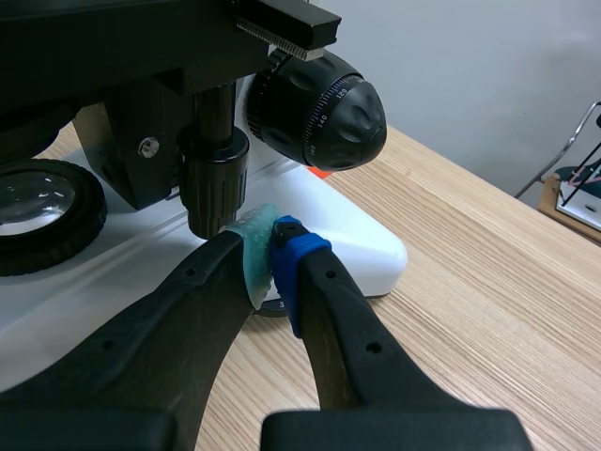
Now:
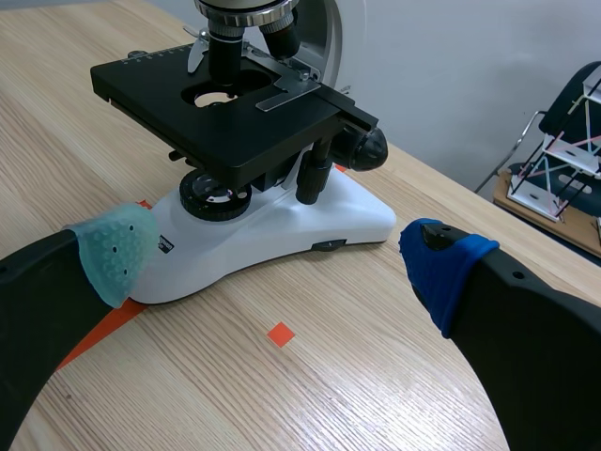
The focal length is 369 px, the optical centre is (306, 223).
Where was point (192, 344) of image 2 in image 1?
out of view
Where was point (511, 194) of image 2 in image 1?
[561, 206]
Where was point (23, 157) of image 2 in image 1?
out of view
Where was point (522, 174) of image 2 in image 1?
[575, 180]
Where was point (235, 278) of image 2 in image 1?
hidden
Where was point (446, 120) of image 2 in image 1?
[478, 117]
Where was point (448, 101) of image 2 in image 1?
[480, 95]
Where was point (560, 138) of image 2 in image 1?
out of view
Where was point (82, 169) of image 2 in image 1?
out of view
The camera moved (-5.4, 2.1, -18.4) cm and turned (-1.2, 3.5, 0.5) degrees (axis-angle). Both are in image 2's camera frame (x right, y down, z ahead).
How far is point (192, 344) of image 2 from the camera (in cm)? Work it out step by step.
Match in image 1: out of view, so can't triangulate
Depth by eye: about 31.5 cm
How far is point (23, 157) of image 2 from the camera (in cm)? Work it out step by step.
Match in image 1: out of view, so can't triangulate
Depth by eye: about 42.1 cm
